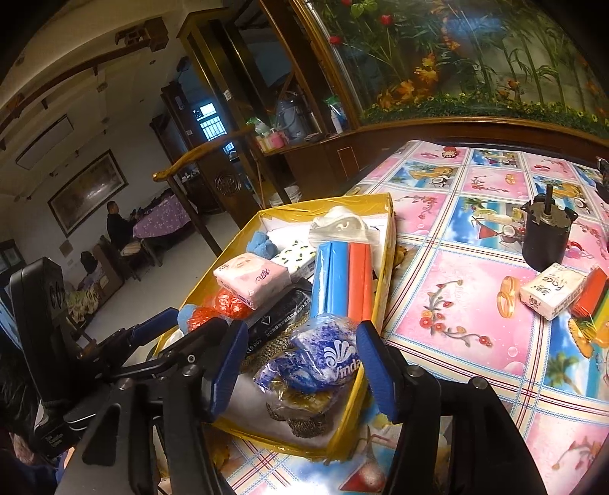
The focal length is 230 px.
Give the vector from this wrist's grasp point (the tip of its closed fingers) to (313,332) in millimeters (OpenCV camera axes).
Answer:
(7, 11, 24)

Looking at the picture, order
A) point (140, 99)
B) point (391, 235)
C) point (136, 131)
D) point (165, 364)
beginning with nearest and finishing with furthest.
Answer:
point (165, 364)
point (391, 235)
point (140, 99)
point (136, 131)

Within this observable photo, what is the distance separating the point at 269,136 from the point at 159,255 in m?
2.798

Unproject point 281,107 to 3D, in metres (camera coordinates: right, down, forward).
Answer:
(-0.145, -1.169, 1.473)

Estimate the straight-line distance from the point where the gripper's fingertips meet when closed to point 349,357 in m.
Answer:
0.043

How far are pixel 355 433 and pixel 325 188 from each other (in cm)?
169.9

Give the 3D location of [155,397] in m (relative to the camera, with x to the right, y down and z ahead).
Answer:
(-0.053, 0.049, 0.063)

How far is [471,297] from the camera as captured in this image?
0.180 m

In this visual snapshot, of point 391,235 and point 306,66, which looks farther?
point 306,66

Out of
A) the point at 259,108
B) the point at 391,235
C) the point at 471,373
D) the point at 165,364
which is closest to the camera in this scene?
the point at 165,364

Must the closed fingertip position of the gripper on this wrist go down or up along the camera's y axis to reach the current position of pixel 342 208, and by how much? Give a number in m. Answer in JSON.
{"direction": "up", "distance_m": 0.102}

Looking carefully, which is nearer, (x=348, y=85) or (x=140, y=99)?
(x=348, y=85)

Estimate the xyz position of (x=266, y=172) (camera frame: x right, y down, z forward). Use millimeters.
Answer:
(-145, -385, 936)

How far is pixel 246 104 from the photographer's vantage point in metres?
1.804

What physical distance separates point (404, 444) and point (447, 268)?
0.738 feet

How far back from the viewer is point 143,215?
2.984 metres

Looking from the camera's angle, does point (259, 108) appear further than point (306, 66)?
Yes

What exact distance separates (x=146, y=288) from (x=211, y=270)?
3102 millimetres

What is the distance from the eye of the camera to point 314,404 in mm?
126

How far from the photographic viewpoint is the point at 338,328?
157 mm

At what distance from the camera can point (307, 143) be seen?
1482 millimetres

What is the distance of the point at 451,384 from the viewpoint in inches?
2.61

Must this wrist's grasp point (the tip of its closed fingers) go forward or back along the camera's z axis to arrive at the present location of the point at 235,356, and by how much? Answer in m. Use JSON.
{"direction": "back", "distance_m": 0.036}

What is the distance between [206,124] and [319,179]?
115.16 inches

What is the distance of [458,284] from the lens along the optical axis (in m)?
0.199

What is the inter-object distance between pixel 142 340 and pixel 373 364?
0.194 m

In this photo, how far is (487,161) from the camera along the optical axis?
1.189ft
